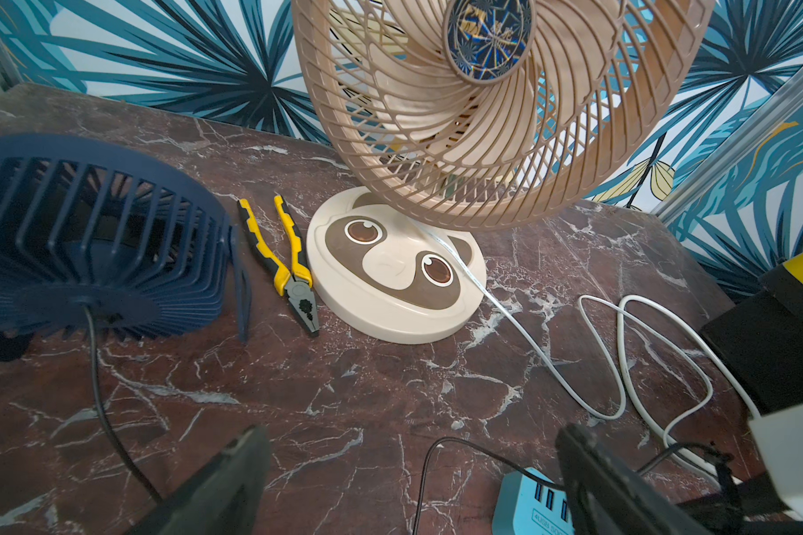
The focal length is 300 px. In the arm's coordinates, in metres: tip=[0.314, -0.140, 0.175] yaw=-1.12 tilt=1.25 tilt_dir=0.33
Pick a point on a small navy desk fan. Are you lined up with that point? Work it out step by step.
Small navy desk fan: at (100, 232)
Spot straight below the gripper: (334, 509)
Gap right in the picture ~ -0.155 m
Gap up in the picture ~ 0.091 m
Picture right, in the arm's axes = (cos(yaw), sin(yaw)) = (cos(-1.12), sin(-1.12)) = (0.436, -0.900)
Picture up, in the arm's axes = (-sin(yaw), cos(yaw)) = (0.900, 0.436)
Move = gap right * picture right + gap up * picture up = -0.155 * (0.436, -0.900) + 0.091 * (0.900, 0.436) = (0.014, 0.179) m
Target = tip + move = (0.314, -0.140) + (0.014, 0.179) = (0.328, 0.039) m
Distance to move = sqrt(0.014**2 + 0.179**2) = 0.180 m
Lined up (within 0.02 m)? 0.180 >= 0.02, so no
